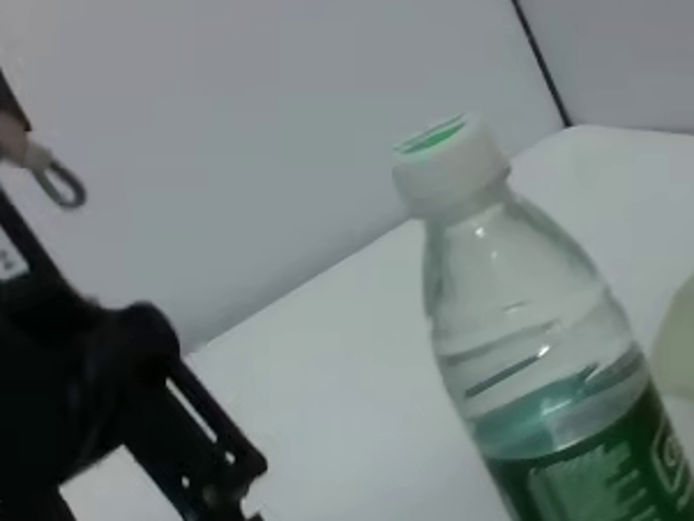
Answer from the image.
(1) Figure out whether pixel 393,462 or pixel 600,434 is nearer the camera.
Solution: pixel 600,434
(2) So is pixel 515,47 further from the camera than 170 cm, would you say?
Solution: nope
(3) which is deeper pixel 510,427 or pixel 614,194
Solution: pixel 614,194
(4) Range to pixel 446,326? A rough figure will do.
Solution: roughly 42 cm
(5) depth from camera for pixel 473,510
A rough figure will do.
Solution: roughly 57 cm
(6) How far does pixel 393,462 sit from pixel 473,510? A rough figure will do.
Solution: roughly 8 cm
